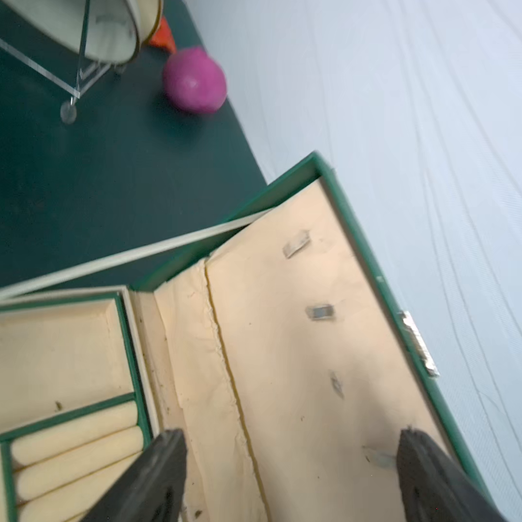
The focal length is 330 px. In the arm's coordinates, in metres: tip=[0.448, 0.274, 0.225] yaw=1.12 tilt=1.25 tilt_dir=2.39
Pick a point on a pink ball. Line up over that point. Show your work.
Pink ball: at (195, 81)
Where the gripper would land: (79, 501)
Offset right in the picture ~ -0.035 m (as if seen from straight overhead; perspective puts the point's pixel right of the landing spot)
Offset up in the picture ~ 0.417 m
Picture right, in the arm's axes = (cos(yaw), sin(yaw)) = (cos(1.12), sin(1.12)) = (0.436, 0.900)
Picture up, in the arm's axes = (-sin(yaw), cos(yaw)) = (-0.900, 0.436)
Move = offset right * picture right + offset up * picture up = -0.035 * (0.436, 0.900) + 0.417 * (-0.900, 0.436) = (-0.391, 0.150) m
New position = tip + move = (0.448, 0.274) + (-0.391, 0.150) = (0.057, 0.424) m
Distance to move = sqrt((-0.391)**2 + 0.150**2) = 0.419 m
Lined up to begin with (within 0.02 m)? 0.419 >= 0.02, so no
